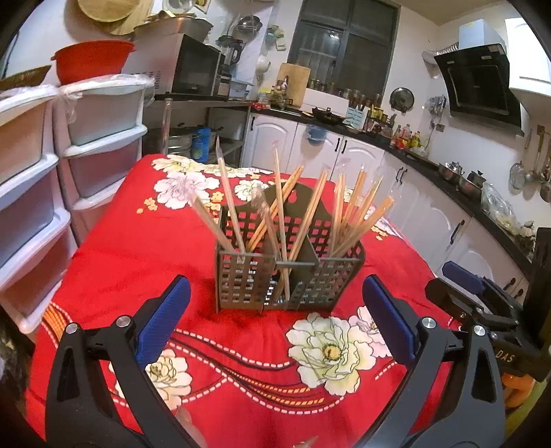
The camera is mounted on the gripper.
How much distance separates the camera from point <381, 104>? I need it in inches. 74.7 inches or so.
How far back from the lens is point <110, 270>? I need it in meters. I'd estimate 0.248 meters.
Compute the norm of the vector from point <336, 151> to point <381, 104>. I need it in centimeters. Close to 95.2 centimeters.
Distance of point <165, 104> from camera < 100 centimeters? Yep
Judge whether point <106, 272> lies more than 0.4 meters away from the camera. Nope
